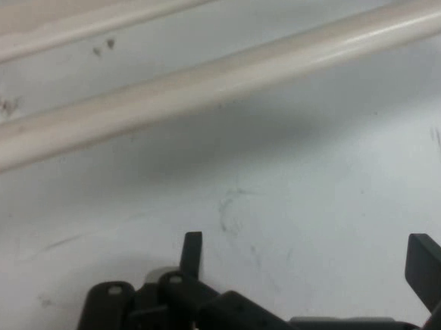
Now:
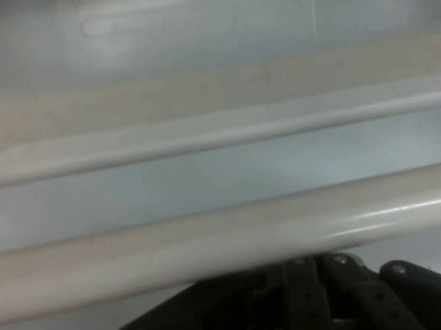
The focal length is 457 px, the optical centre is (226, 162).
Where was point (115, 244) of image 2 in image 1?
[115, 97]
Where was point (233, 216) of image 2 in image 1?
[198, 71]
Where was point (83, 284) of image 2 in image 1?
[98, 124]
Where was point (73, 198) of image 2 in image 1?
[80, 92]
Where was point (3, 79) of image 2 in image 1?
out of view
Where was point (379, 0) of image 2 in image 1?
out of view
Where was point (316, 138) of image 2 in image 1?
[276, 21]
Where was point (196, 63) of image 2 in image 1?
out of view
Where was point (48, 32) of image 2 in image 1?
out of view
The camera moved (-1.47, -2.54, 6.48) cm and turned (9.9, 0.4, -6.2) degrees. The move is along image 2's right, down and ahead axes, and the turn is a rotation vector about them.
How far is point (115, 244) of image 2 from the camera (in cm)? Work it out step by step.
Match in image 1: (115, 97)
Lens distortion: small
With the camera's turn undone = (115, 97) rotated by (-9.9, -0.4, 6.2) degrees = (116, 165)
Shift in y = 165 - 244 = -79 px
Pixels from centre = 165 - 162 = 3 px
Depth = (focal length * move down - pixels from centre * move ahead) / shift = (457 * (-2.54) - 3 * 6.48) / (-79) = (-1160.78 - 19.44) / (-79) = -1180.22 / (-79) = 14.9 cm
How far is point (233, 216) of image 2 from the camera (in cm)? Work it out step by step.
Match in image 1: (198, 71)
Lens distortion: small
With the camera's turn undone = (198, 71) rotated by (-9.9, -0.4, 6.2) degrees = (201, 148)
Shift in y = 148 - 216 = -68 px
Pixels from centre = 148 - 162 = -14 px
Depth = (focal length * move down - pixels from centre * move ahead) / shift = (457 * (-2.54) - (-14) * 6.48) / (-68) = (-1160.78 - (-90.72)) / (-68) = -1070.06 / (-68) = 15.7 cm
